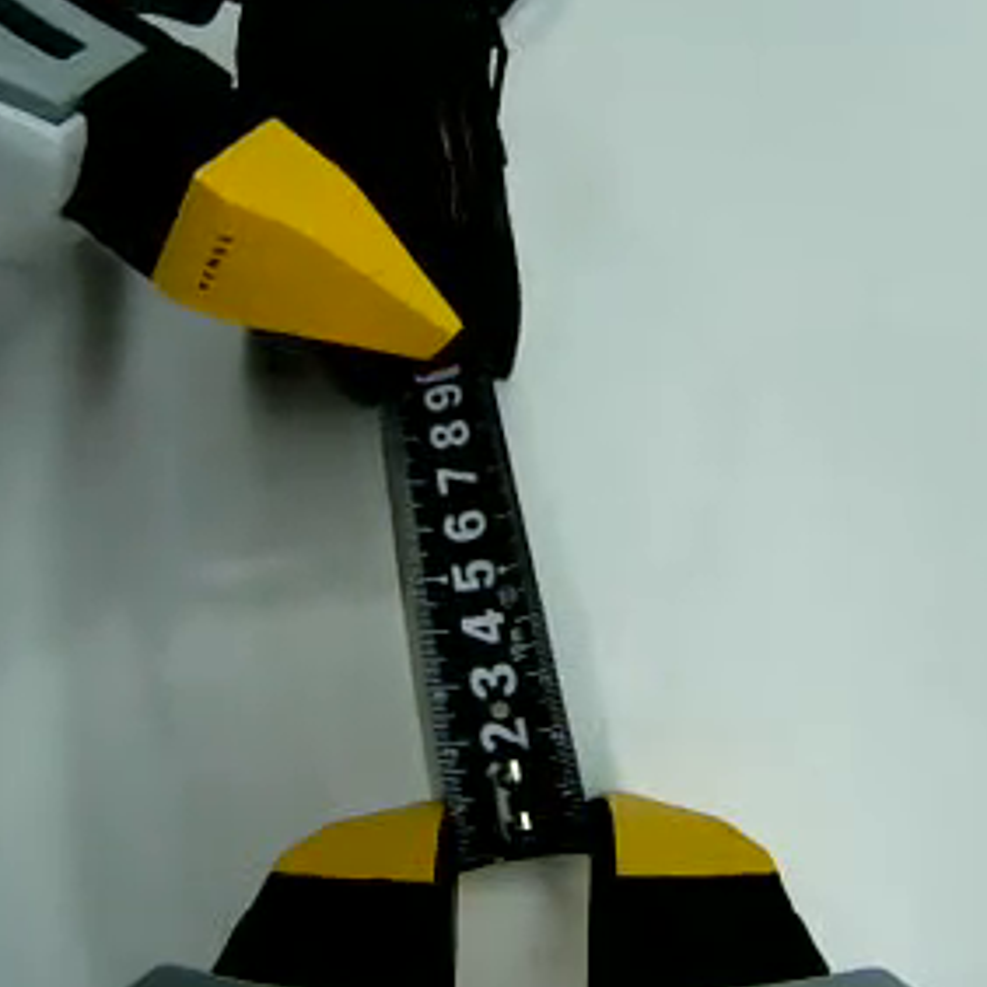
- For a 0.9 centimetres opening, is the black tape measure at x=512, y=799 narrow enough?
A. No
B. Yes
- A.
